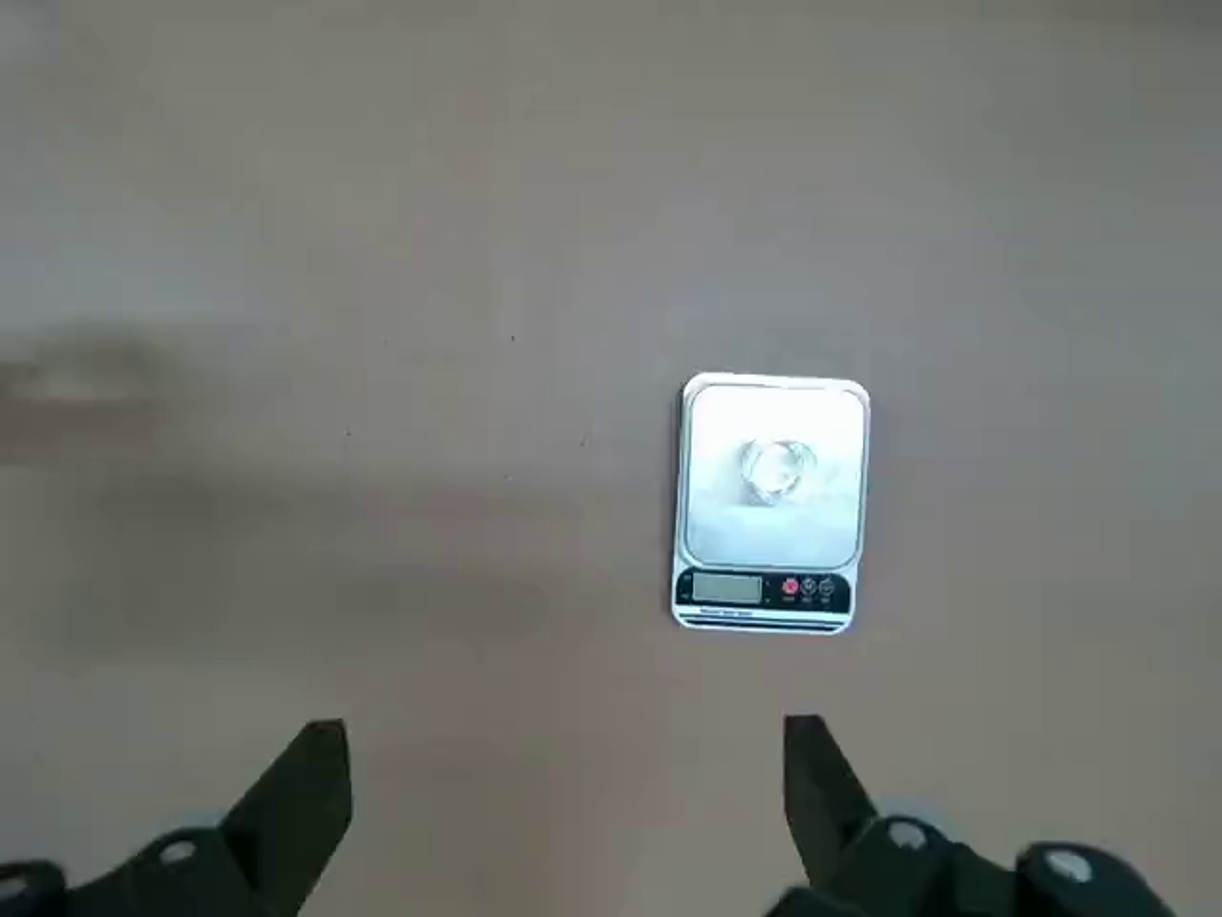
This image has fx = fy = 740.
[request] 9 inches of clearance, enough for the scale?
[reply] Yep
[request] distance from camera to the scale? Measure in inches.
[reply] 22.6
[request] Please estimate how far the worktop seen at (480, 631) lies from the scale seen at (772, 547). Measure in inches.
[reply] 9.7
